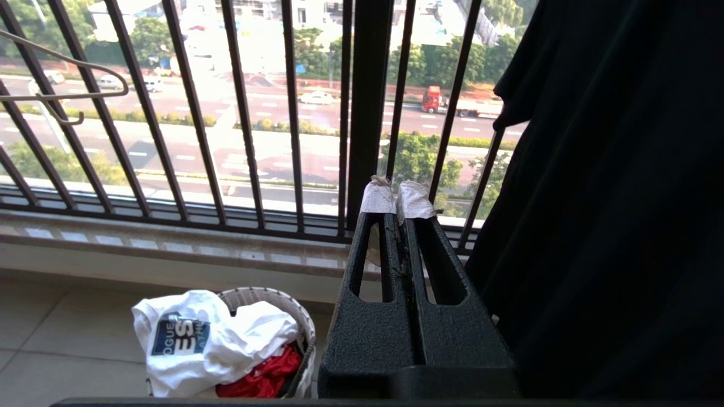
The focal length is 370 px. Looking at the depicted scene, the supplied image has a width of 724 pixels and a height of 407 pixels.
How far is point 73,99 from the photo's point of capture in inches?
37.60

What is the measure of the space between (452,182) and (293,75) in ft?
1.654

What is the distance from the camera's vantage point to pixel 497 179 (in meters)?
1.002

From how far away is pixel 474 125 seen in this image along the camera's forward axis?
2.947 feet

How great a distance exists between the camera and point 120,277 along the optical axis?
1.272 meters

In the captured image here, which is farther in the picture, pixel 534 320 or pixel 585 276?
pixel 534 320

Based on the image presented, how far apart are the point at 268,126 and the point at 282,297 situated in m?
0.446

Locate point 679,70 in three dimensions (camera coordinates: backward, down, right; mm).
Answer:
(-335, -119, 287)

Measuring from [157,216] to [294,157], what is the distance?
52.7 centimetres

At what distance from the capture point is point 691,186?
32.8 cm

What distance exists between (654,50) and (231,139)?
35.52 inches

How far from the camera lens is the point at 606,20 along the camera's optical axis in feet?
1.299

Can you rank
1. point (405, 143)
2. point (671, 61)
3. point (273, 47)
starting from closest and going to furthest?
point (671, 61) → point (273, 47) → point (405, 143)

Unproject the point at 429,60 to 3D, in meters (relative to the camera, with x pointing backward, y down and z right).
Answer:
(-0.805, -0.309, 0.143)

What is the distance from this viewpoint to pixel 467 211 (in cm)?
109.7

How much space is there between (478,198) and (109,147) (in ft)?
3.459

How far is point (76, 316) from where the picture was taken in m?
1.244

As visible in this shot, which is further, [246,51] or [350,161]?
[350,161]

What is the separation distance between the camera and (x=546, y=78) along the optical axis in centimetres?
48.7

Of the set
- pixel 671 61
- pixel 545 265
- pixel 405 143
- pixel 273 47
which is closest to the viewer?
pixel 671 61

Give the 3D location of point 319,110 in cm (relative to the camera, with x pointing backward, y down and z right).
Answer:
(-92.7, -23.0, -10.9)

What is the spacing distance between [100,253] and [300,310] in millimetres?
740

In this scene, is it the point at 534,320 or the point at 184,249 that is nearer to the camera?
the point at 534,320
